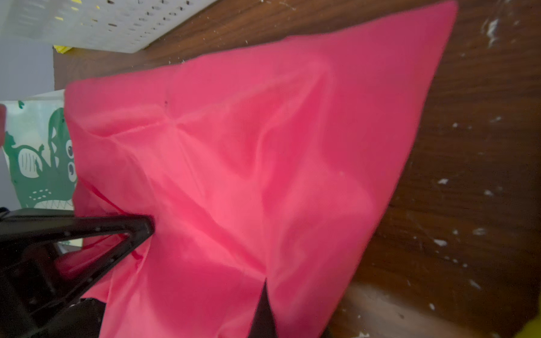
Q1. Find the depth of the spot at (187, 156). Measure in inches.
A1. 4.6 in or so.

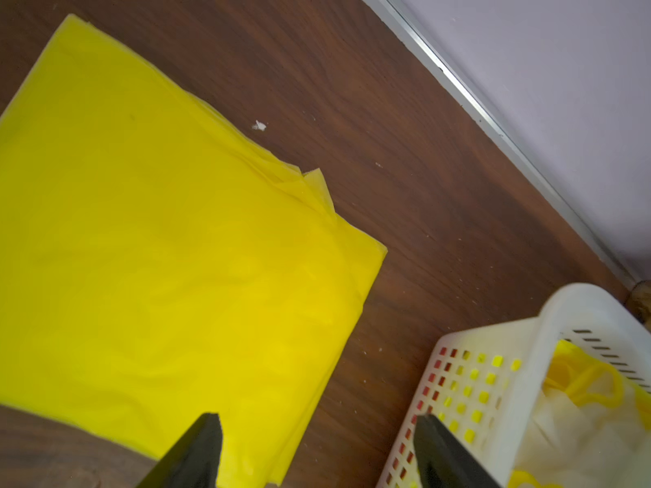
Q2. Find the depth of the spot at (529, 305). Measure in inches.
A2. 11.3 in or so.

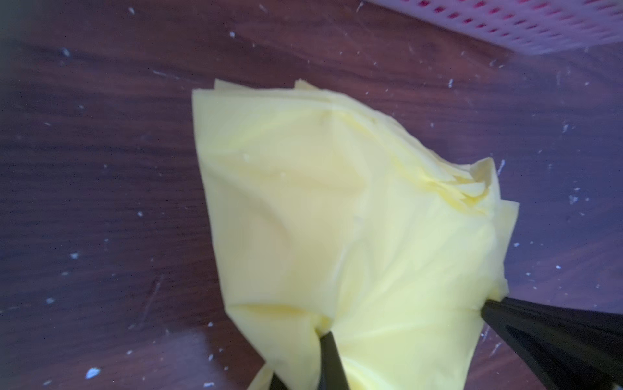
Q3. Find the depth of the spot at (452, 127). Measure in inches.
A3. 6.0 in or so.

